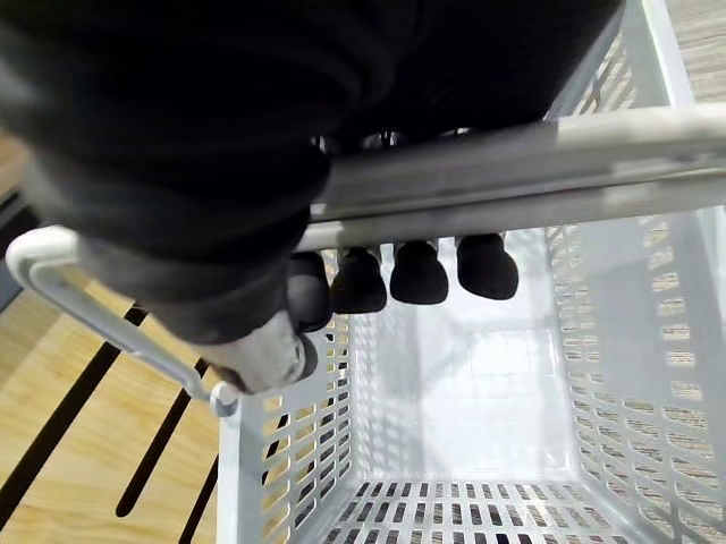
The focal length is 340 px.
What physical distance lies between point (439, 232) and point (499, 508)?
0.271 meters

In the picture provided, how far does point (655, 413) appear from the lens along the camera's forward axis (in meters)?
0.185

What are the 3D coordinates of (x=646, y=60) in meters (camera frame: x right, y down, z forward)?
(0.135, -0.105, 0.159)

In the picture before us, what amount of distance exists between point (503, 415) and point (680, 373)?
6.58 inches

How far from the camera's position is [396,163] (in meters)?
0.067

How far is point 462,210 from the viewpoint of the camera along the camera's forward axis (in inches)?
3.07

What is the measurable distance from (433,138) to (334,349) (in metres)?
0.248

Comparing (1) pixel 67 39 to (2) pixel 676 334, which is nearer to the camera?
(1) pixel 67 39

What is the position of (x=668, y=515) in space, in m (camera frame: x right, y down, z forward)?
(0.168, 0.123, 0.182)

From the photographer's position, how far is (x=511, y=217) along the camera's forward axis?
0.261 feet

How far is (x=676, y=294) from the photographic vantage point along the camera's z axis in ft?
0.493

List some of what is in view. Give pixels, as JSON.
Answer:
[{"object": "basket", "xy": [635, 374]}]

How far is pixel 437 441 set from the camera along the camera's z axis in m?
0.316

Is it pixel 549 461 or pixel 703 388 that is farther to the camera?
pixel 549 461

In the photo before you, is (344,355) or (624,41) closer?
(624,41)

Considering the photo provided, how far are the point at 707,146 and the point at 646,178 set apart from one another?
0.010 meters

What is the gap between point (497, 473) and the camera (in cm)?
29.9

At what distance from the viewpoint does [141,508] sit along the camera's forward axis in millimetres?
340
